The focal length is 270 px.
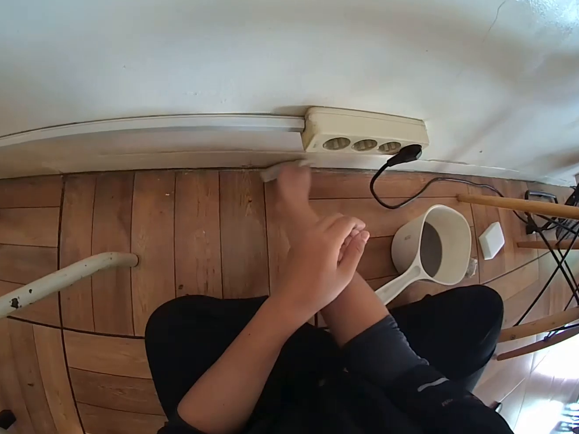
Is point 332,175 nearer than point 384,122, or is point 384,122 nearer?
point 384,122

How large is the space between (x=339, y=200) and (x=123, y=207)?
0.418m

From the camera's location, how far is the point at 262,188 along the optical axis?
19.71 inches

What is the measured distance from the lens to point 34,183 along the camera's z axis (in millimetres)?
374

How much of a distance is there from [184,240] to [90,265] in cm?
19.3

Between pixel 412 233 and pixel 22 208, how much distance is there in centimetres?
79.9

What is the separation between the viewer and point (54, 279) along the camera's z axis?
8.74 inches

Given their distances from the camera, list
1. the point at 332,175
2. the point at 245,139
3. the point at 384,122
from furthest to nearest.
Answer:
the point at 332,175
the point at 245,139
the point at 384,122

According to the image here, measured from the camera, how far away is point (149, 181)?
44.7cm

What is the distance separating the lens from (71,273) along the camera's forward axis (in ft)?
0.794

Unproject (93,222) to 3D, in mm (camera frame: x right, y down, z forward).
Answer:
(-359, 15, 403)

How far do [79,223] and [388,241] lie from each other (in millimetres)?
617

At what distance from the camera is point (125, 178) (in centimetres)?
43.3

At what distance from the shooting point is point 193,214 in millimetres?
461

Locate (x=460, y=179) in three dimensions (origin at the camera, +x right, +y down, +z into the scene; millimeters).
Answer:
(473, -95, 631)

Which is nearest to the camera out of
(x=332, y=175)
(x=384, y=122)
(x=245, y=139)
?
(x=384, y=122)

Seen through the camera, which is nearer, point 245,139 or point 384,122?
point 384,122

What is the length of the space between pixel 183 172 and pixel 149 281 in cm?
21.0

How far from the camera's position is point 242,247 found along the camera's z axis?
0.473m

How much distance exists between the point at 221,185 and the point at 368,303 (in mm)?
326

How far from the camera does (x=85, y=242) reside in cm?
39.1

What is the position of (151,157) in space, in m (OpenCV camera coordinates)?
(-0.235, -0.103, 0.413)
